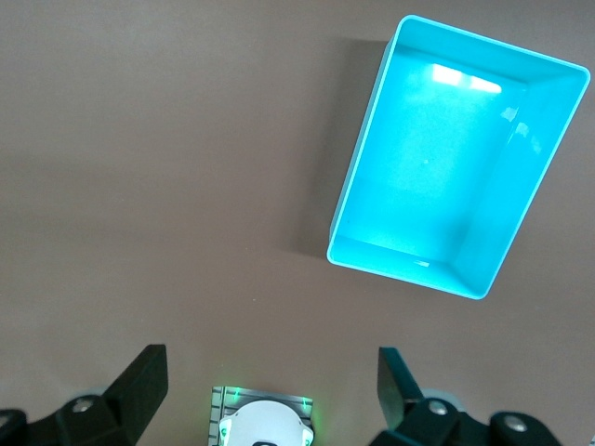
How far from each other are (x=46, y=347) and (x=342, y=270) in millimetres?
568

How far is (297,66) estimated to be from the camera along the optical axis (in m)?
0.518

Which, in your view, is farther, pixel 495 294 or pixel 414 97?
pixel 495 294

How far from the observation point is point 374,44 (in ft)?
1.665

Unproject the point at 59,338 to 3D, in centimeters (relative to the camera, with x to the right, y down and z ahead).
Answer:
(-44.6, 21.2, 66.0)

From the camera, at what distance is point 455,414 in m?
0.101

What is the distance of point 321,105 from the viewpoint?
1.749 ft

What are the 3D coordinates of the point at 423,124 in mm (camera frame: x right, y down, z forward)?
(186, -150, 539)

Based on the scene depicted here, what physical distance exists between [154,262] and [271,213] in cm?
21.9

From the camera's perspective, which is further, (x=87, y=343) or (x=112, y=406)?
(x=87, y=343)

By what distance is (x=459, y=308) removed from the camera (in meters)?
0.632

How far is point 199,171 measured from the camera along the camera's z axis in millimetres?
564

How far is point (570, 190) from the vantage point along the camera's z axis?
566 mm

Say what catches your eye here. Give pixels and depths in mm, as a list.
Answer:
- turquoise bin [358, 199]: 575 mm

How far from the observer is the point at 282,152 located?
0.555m

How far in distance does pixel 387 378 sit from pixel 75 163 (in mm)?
598

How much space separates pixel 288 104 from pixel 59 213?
414 millimetres

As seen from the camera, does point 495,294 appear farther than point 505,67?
Yes
